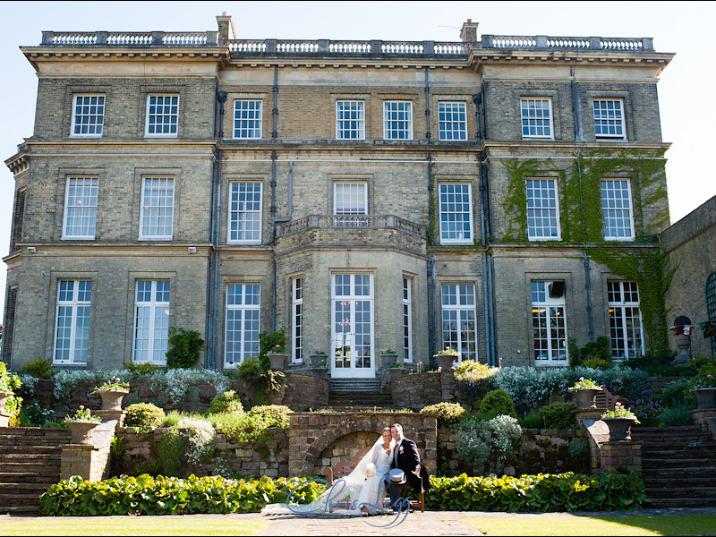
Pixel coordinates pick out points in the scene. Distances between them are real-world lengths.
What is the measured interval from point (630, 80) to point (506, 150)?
5412mm

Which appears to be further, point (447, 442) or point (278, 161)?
point (278, 161)

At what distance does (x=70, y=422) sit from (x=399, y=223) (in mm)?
12575

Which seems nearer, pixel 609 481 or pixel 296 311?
pixel 609 481

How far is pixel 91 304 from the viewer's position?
23365mm

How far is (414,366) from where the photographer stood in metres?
22.2

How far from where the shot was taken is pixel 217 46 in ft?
81.3

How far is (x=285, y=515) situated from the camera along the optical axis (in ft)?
37.8

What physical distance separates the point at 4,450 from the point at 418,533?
393 inches

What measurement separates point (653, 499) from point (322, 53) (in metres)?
18.8

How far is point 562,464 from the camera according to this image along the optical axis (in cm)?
1492

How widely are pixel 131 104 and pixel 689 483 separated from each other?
2075 centimetres

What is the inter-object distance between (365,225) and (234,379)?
6.34 m

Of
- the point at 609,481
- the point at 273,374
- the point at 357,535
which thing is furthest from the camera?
the point at 273,374

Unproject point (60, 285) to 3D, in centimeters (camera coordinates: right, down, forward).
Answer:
(-996, 58, 2374)

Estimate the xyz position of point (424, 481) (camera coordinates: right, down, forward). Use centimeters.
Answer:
(109, 349, 1166)

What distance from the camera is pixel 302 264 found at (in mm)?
22603

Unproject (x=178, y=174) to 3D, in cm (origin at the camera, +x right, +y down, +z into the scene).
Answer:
(-619, -322, 2449)

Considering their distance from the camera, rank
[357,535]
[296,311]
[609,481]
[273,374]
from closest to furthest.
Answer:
[357,535]
[609,481]
[273,374]
[296,311]

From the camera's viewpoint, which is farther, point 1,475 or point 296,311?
point 296,311

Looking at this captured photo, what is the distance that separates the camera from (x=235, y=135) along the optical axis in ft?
83.9

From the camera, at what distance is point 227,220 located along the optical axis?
81.3 feet

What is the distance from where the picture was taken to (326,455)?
1468cm
